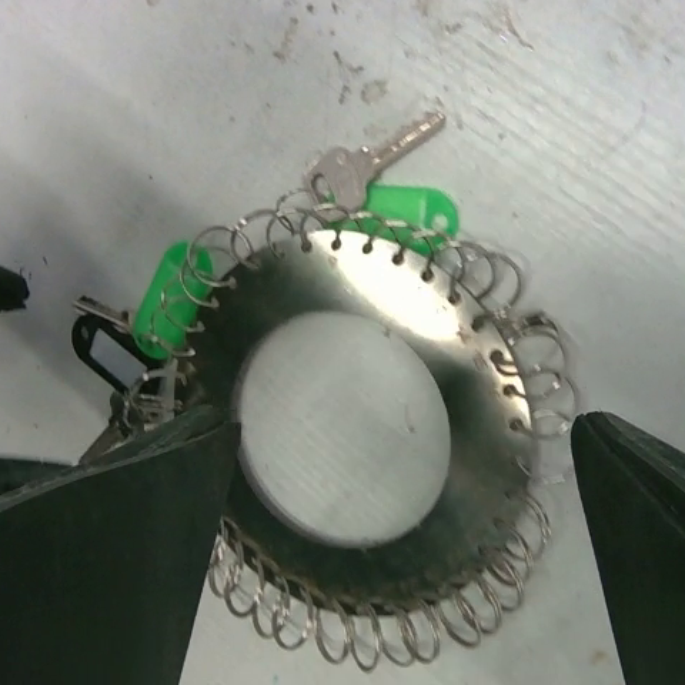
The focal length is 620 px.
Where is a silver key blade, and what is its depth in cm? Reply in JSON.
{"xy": [420, 132], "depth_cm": 20.4}
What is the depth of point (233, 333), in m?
0.235
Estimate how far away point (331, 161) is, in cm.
21.6
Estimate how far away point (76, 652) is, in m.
0.076
